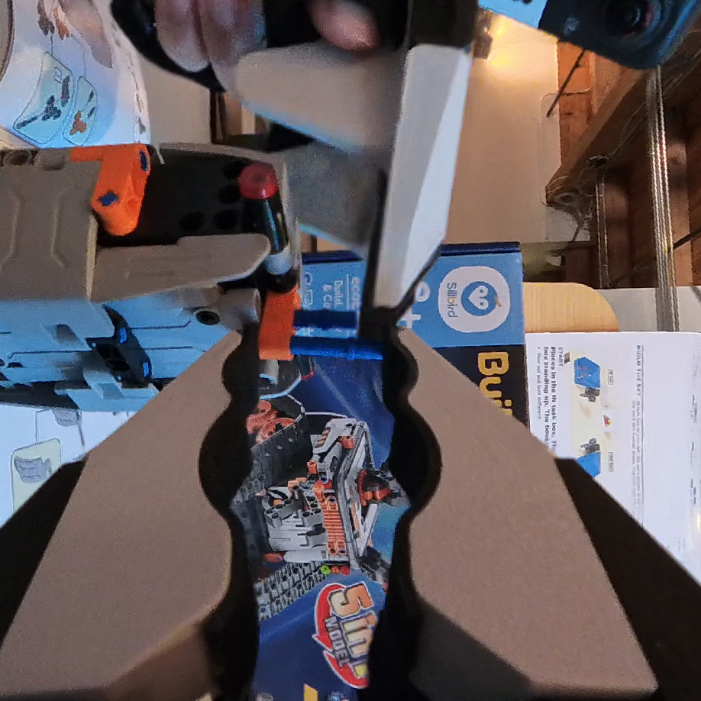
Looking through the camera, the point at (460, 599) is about 7.1 cm away.
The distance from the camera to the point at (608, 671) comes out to 6.4 cm.
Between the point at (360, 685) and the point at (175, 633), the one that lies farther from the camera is the point at (360, 685).
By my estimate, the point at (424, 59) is 15.3 cm from the camera.
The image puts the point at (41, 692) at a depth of 6.0 cm.
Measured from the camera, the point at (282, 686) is 35.8 cm away.
